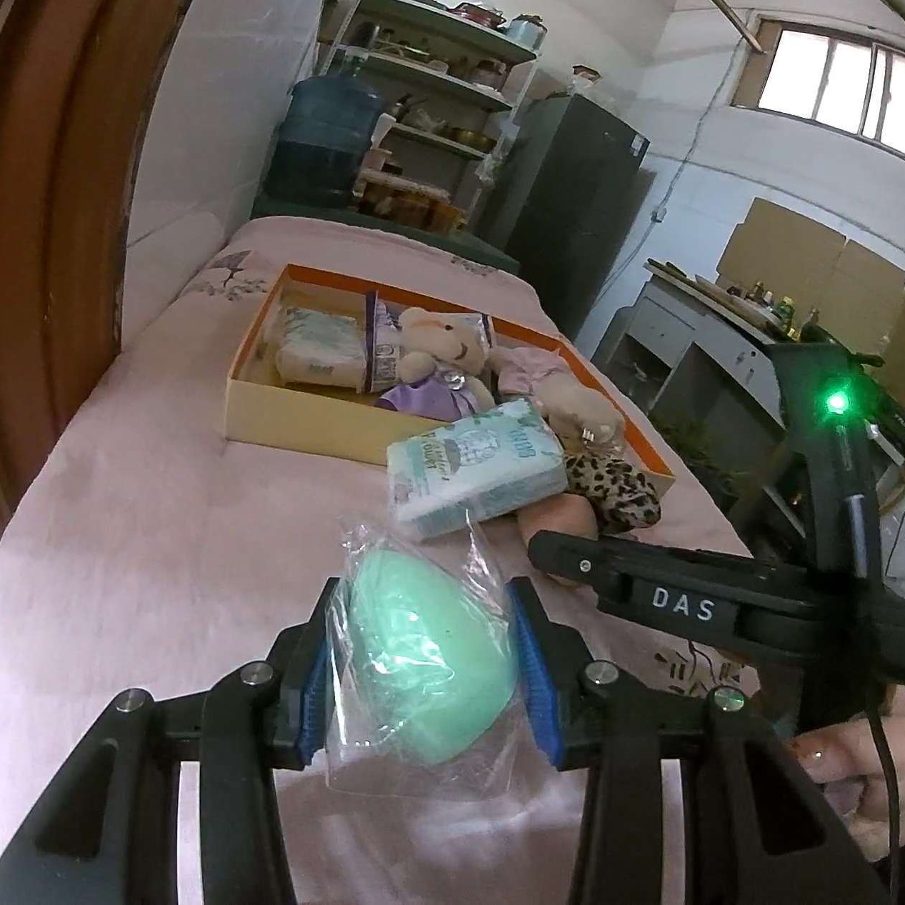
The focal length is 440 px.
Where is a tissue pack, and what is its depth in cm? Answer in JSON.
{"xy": [489, 464], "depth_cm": 18.3}
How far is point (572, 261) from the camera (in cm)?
220.4
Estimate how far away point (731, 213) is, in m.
1.487
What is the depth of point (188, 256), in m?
0.371
